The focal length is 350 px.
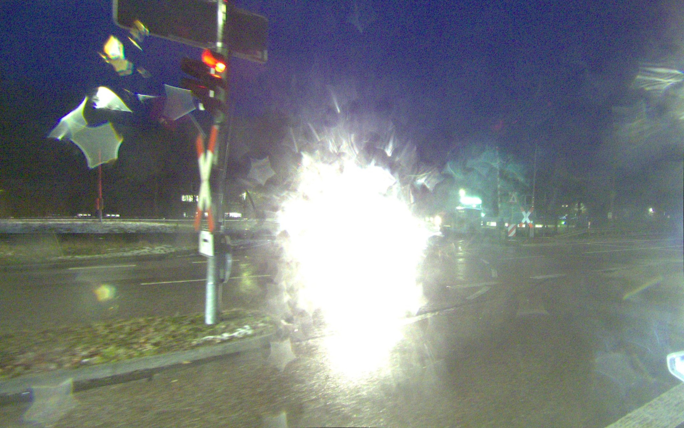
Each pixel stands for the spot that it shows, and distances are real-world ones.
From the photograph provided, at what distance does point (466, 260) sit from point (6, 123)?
1861 inches

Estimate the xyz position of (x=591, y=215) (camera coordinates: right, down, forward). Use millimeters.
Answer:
(26135, -125, 37141)

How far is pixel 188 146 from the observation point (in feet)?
14.7

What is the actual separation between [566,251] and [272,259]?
41.9ft

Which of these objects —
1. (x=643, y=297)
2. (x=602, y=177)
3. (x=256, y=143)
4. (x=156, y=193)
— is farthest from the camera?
(x=256, y=143)

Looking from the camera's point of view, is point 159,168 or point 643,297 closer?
point 643,297

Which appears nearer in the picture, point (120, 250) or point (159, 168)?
point (120, 250)

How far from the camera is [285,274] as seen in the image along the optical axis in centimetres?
884

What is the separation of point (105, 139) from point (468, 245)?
160ft

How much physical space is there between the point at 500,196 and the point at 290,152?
32697 millimetres

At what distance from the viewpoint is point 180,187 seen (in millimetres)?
4280

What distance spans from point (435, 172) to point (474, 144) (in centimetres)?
4416

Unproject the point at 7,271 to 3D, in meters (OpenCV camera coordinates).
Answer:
(-8.49, 1.34, 8.84)

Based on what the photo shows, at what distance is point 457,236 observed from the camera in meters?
45.0

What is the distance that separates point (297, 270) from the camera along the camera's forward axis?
31.7ft

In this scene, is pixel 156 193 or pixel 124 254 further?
pixel 156 193

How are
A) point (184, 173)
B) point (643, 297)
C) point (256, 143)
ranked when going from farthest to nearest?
point (256, 143)
point (643, 297)
point (184, 173)

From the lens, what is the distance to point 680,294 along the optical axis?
7.05 metres

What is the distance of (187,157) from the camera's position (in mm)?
4281

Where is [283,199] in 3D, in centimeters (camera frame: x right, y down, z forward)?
(-1002, -267, 5745)

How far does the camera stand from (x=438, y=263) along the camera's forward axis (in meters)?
11.4

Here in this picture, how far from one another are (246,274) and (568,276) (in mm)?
8102

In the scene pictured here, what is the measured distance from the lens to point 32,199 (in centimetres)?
3887
